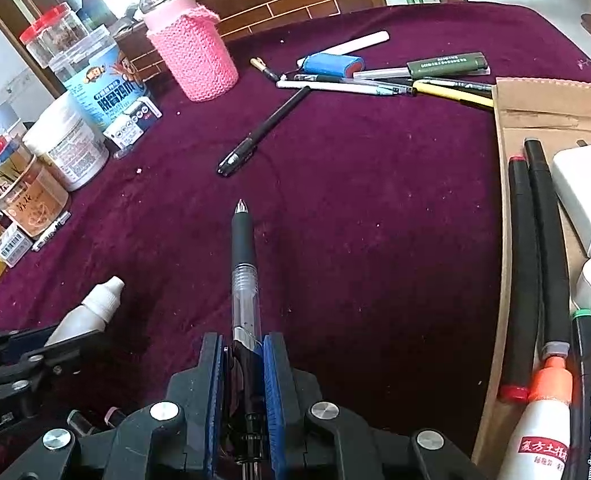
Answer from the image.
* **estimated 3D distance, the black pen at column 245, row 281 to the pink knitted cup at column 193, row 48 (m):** 0.345
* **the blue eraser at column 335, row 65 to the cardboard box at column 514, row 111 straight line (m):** 0.195
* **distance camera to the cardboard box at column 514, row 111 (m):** 0.208
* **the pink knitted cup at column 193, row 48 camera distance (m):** 0.362
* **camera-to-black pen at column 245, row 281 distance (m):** 0.142
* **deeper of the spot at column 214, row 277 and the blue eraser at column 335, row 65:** blue eraser at column 335, row 65
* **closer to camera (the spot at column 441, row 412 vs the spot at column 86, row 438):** spot at column 86, row 438
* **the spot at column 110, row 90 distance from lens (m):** 0.399
